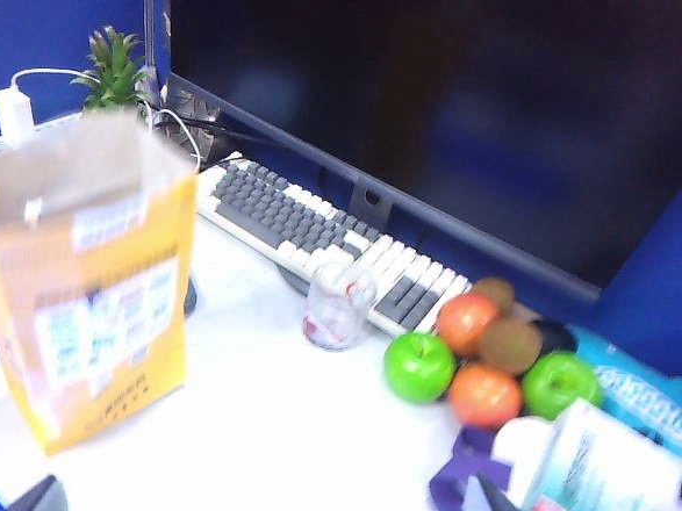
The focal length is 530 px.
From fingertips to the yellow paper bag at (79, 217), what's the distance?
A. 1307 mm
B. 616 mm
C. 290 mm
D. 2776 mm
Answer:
C. 290 mm
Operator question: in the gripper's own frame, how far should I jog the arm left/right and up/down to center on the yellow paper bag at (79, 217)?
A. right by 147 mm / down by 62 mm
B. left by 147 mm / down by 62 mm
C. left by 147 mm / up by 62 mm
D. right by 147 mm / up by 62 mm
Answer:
B. left by 147 mm / down by 62 mm
